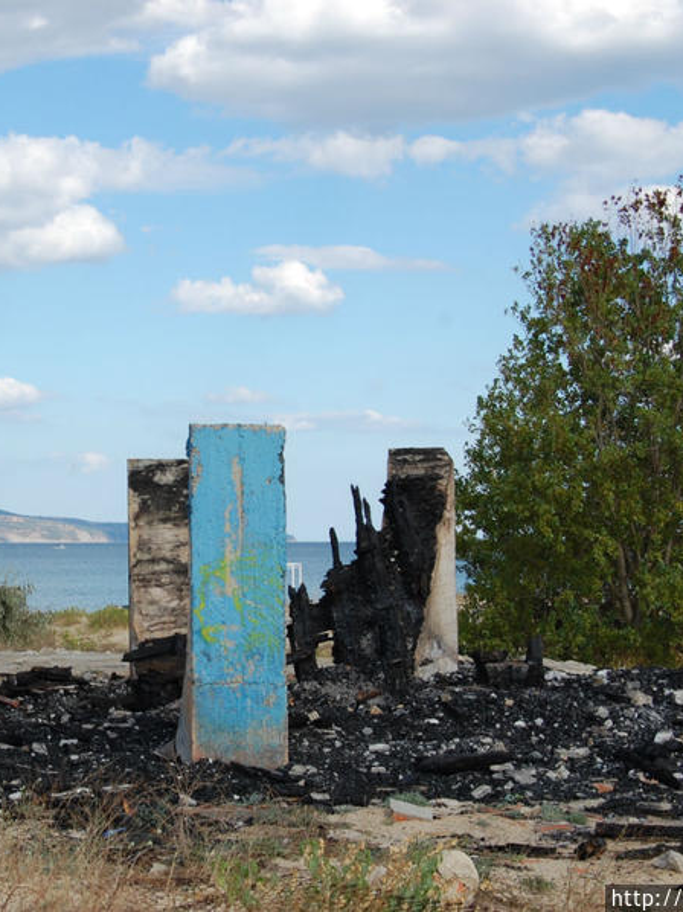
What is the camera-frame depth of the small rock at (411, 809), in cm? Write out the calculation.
Edge pixels: (387, 806), (434, 816)
True size parallel to the image plane ~ 27.5 cm
Size in the image = sqrt((434 - 387)**2 + (816 - 806)**2) = 48 px
Focal length ~ 1290 px
Depth = focal length * true size / size in the image = 1290 * 27.5 / 48 = 739.1 cm
